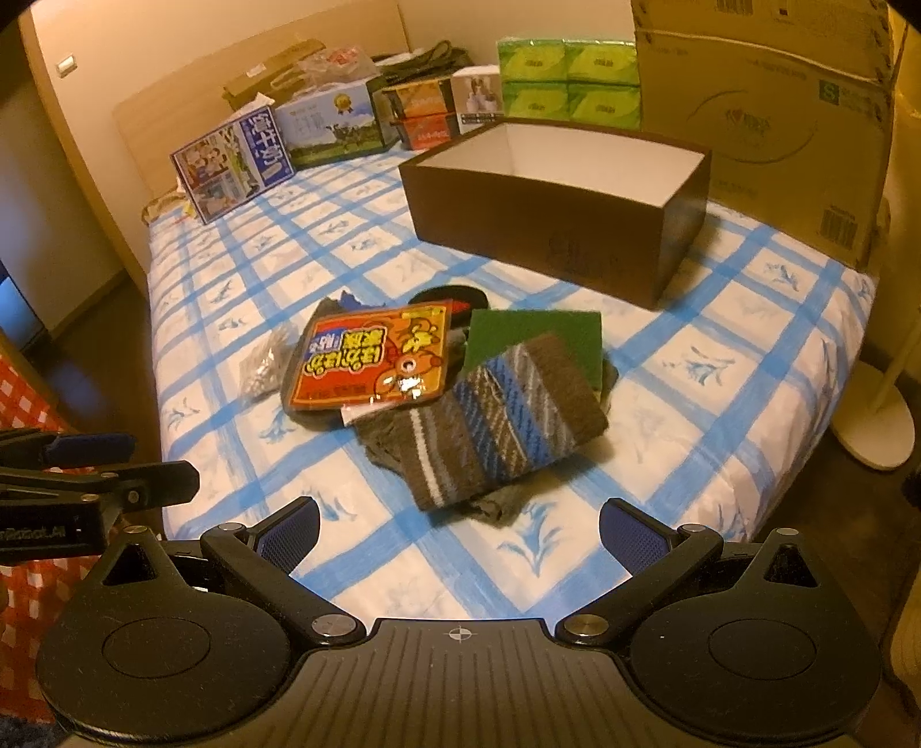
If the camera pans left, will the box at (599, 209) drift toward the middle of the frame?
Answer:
no
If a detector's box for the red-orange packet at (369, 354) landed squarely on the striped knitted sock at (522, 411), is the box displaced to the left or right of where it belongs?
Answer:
right
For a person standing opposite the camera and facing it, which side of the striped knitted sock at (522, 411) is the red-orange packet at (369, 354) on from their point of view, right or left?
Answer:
right
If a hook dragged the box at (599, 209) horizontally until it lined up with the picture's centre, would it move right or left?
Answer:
left
